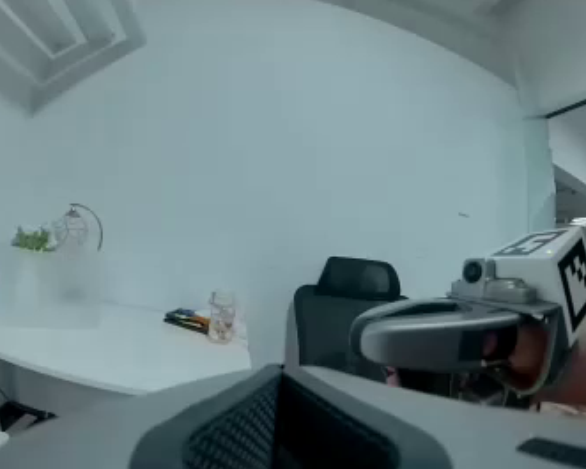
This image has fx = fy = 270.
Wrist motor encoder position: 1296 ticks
hey which is further back, the spot @ (x=41, y=278) or the point at (x=215, y=386) Given the spot @ (x=41, y=278) and the point at (x=215, y=386), the farther one from the lens is the spot @ (x=41, y=278).
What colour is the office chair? Black
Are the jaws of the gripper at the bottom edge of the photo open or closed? Closed, or nearly so
What's the as-the-crow-flies distance from the spot @ (x=41, y=278) to the point at (x=356, y=114)? A straight line from the spot @ (x=41, y=278) to the point at (x=356, y=114) would be 1510 millimetres long.
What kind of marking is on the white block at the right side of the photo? It has black-and-white square markers, like printed fiducial tags.
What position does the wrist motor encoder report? 1296 ticks
